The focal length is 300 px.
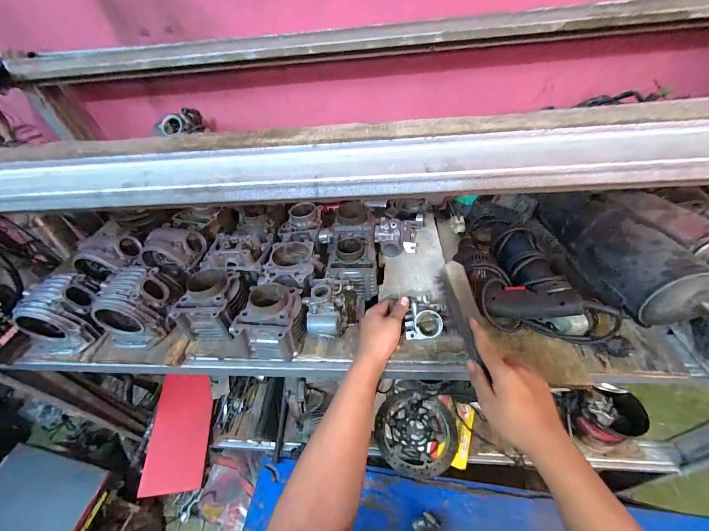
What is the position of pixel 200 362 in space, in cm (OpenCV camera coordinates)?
(-28.3, 17.8, 55.0)

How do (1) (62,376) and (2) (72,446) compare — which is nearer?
(1) (62,376)

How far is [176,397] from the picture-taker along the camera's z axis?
96.3cm

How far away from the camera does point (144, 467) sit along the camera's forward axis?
891 mm

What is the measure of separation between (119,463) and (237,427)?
575 mm

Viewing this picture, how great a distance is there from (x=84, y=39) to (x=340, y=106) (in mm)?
614

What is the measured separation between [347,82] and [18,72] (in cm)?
70.8

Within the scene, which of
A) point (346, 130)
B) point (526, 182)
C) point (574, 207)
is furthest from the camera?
point (574, 207)

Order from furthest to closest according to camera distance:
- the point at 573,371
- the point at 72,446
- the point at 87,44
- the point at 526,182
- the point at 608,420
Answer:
the point at 72,446
the point at 608,420
the point at 87,44
the point at 573,371
the point at 526,182

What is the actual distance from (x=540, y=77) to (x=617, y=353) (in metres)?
0.644

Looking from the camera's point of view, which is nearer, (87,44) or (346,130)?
(346,130)

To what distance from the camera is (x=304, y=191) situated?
243 mm

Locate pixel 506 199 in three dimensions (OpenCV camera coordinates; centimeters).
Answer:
(38.9, -16.8, 76.6)

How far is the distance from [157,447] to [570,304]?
1155 mm

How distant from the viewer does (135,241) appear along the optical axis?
2.255ft

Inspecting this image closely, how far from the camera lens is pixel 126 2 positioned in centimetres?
70.8

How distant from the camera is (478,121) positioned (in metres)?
0.243

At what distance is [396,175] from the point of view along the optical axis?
0.761 ft

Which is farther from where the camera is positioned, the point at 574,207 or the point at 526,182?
the point at 574,207

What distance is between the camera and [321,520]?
32.8cm

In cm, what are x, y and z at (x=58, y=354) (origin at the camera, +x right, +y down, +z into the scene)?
(-55.6, 16.7, 56.2)

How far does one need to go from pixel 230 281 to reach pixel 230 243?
3.79 inches

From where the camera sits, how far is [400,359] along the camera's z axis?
525mm
